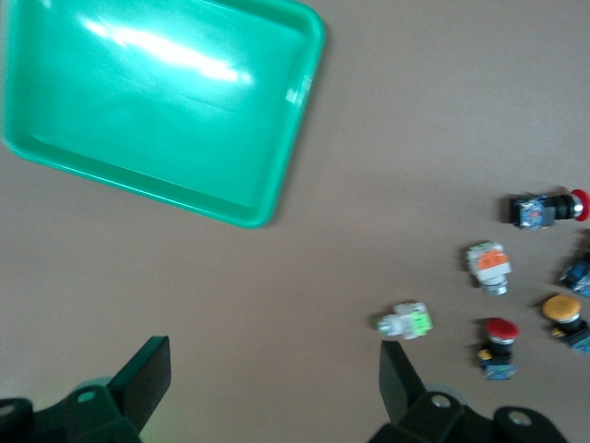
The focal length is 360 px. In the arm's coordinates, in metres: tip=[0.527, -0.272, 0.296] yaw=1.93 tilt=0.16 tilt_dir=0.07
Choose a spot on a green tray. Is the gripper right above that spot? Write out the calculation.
Green tray: at (164, 101)
Going straight down, the gripper lands at: (300, 217)
Error right in the picture ≈ -0.159 m
Error up in the picture ≈ 0.145 m
Picture right, in the arm's axes = (cos(yaw), sin(yaw)) = (cos(1.93), sin(1.93)) = (-0.352, 0.936)
Picture up, in the arm's axes = (-sin(yaw), cos(yaw)) = (-0.936, -0.352)
Move = error right * picture right + error up * picture up = -0.159 * (-0.352, 0.936) + 0.145 * (-0.936, -0.352) = (-0.080, -0.200) m
Goal = tip + move = (0.527, -0.272) + (-0.080, -0.200) = (0.447, -0.472) m
Distance to move = sqrt((-0.080)^2 + (-0.200)^2) = 0.215 m
Lined up (within 0.02 m)? 0.215 >= 0.02, so no
